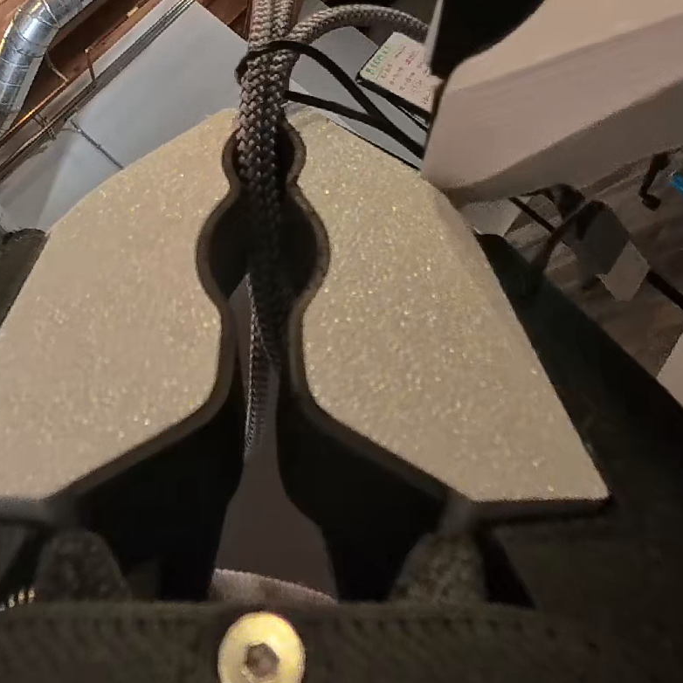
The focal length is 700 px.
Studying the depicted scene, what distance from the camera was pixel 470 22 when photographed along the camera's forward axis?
114 millimetres

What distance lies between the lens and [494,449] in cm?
7.4

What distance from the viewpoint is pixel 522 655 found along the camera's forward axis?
0.189ft

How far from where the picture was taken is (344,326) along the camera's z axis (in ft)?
0.271

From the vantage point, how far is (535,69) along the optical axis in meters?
0.081

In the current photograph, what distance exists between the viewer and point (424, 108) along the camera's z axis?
1.666 metres

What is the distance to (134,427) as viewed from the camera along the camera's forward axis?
0.233 feet
